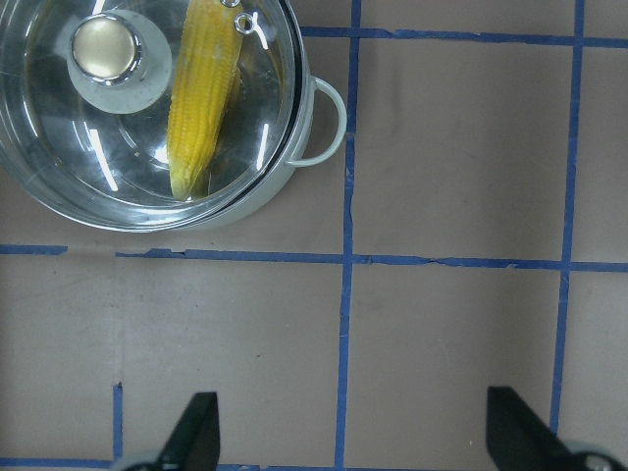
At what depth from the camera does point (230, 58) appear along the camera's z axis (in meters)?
0.395

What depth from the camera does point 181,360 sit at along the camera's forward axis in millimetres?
495

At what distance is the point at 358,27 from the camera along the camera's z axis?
0.475 meters

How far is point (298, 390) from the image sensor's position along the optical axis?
0.498 metres

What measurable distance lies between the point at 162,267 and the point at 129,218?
14.4 cm

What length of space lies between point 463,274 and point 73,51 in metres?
0.406

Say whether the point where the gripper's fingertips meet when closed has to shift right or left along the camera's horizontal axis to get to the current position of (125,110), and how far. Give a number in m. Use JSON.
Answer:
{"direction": "left", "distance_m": 0.145}

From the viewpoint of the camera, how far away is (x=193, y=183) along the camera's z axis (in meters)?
0.407

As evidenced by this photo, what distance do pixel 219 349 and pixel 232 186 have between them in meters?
0.217

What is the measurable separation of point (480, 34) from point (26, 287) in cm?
55.7

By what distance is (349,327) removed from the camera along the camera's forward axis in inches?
19.45

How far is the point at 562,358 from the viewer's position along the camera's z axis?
0.498 metres

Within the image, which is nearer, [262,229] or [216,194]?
[216,194]

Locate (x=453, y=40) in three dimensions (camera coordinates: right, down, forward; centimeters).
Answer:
(14.1, -20.2, 47.7)

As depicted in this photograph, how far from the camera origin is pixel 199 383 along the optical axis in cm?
49.7

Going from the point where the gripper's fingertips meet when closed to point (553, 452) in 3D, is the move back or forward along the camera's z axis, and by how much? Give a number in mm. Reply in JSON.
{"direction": "back", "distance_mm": 50}

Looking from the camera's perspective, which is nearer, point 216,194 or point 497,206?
point 216,194

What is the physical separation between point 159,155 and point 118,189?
0.195 feet

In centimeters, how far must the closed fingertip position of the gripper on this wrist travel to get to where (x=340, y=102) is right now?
25.7

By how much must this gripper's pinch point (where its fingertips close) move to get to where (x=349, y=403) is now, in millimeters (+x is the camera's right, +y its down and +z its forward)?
(22, 129, 340)

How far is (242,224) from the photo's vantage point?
487mm

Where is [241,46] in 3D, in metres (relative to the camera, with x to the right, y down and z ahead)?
(-0.069, -0.165, 0.401)

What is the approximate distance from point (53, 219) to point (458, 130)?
445 millimetres

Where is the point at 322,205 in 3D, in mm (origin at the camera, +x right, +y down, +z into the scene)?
(2, -29, 486)
